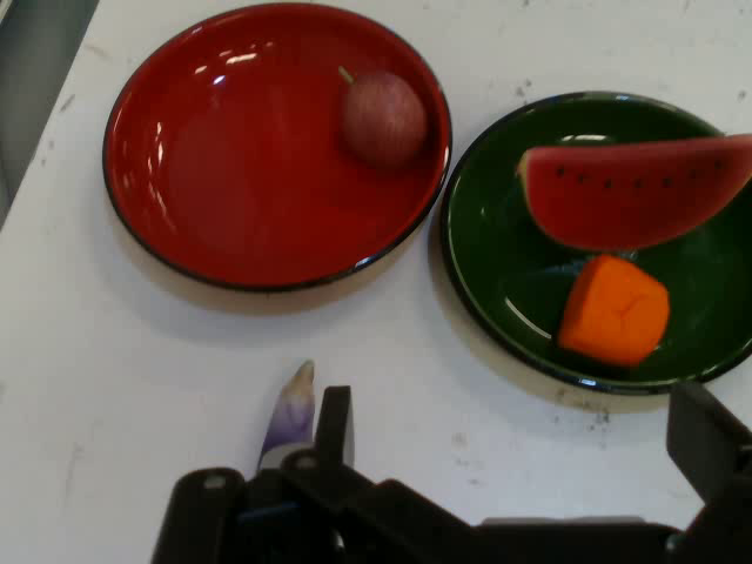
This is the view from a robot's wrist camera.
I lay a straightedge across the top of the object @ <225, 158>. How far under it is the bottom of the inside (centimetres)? 4.0cm.
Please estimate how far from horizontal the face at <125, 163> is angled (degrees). 60°.
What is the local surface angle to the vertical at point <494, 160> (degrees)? 33°.
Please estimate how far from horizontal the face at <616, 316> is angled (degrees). 19°.
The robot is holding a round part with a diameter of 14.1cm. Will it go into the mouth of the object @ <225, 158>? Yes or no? Yes.
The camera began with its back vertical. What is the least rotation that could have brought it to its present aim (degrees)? 64°.
